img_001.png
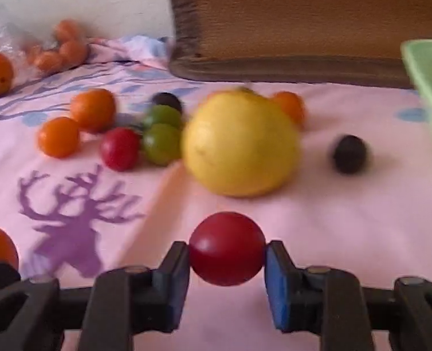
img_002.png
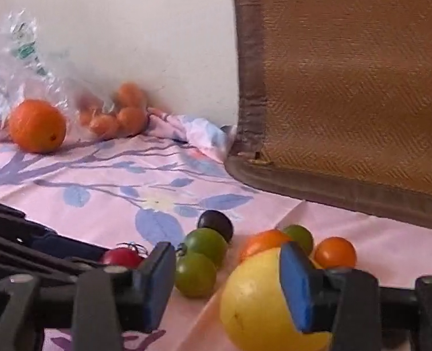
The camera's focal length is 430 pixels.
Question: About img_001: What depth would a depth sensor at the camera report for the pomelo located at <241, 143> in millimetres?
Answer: 215

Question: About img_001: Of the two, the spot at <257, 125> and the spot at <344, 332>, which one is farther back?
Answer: spot at <257, 125>

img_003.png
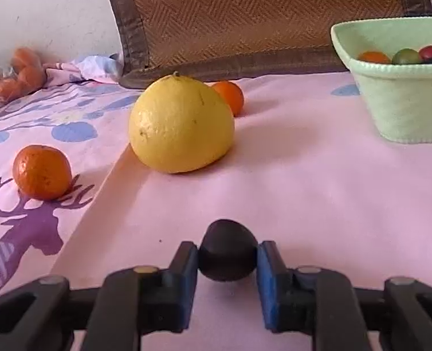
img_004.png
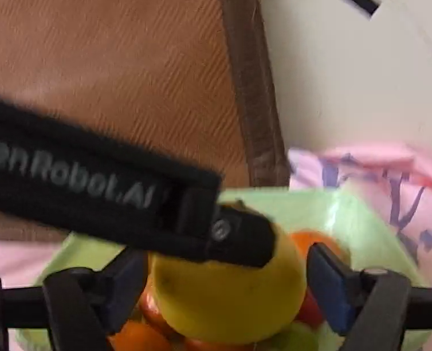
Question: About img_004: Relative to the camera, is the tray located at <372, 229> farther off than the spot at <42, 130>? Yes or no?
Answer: yes

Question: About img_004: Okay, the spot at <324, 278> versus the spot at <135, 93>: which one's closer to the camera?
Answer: spot at <324, 278>

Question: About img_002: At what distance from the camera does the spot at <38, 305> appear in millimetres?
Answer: 83

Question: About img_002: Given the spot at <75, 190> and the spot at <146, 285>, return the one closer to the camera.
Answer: spot at <146, 285>

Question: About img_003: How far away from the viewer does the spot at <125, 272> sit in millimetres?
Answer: 100

